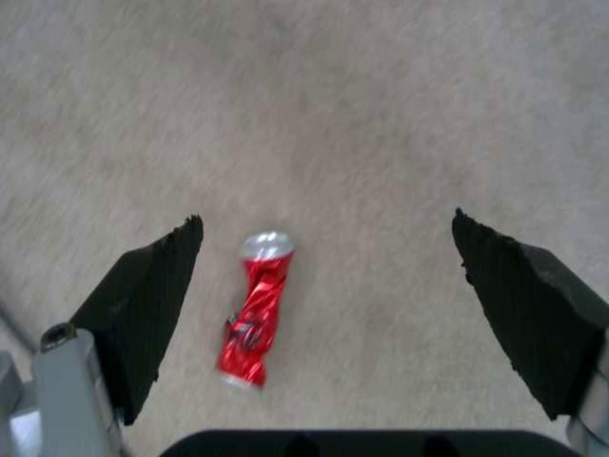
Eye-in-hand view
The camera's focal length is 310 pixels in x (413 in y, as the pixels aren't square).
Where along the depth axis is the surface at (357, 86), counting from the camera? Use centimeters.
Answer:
Approx. 35.3 centimetres
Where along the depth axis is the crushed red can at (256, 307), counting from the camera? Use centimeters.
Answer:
Approx. 30.5 centimetres
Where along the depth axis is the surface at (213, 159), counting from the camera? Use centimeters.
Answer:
Approx. 31.6 centimetres
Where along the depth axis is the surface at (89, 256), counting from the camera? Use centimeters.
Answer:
Approx. 29.1 centimetres
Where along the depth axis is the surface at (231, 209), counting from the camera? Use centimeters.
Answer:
Approx. 32.5 centimetres
